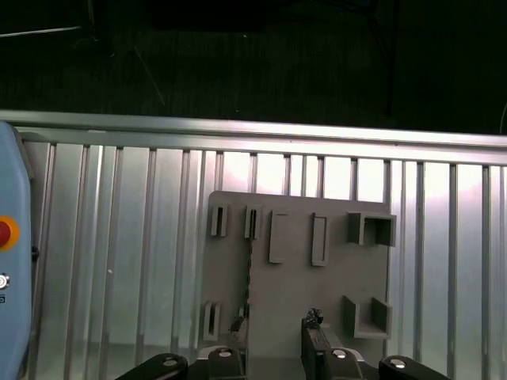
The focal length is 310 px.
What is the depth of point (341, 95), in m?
1.205
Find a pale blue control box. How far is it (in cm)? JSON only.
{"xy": [14, 182], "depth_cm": 32.9}
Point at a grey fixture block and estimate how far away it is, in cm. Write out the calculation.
Location: (367, 321)
Opposite edges: (343, 316), (390, 319)
Size in pixels = √((390 - 343)² + (319 - 316)²) = 47 px
Physical size ≈ 4.9 cm
Depth = focal length · physical size / size in pixels = 310 · 4.9 / 47 = 32.3 cm
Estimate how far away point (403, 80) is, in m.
1.211
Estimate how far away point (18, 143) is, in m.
0.346
